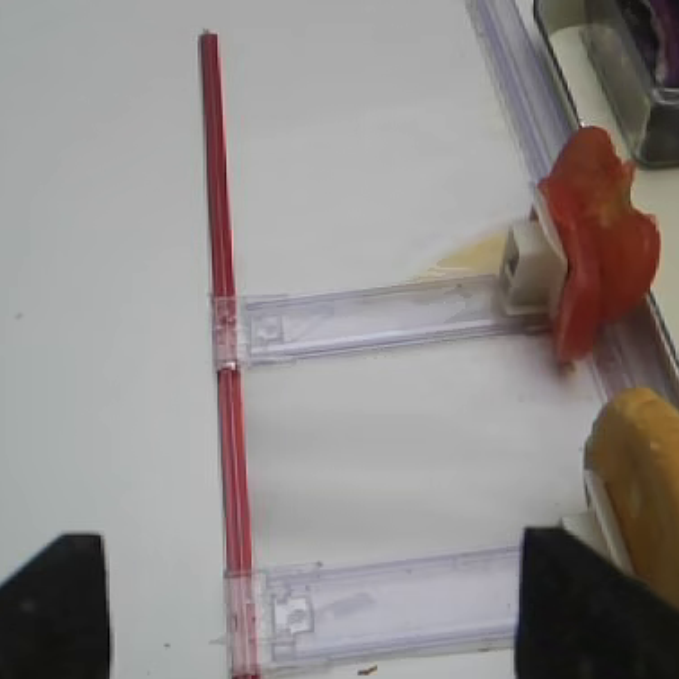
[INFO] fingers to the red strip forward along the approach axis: 22.2 cm.
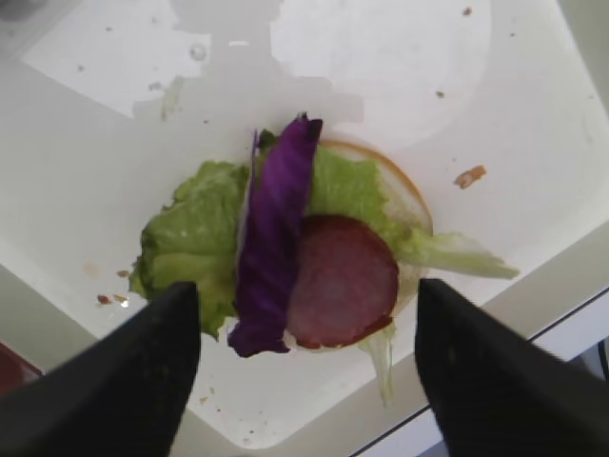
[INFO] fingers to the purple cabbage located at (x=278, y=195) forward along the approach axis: 4.6 cm.
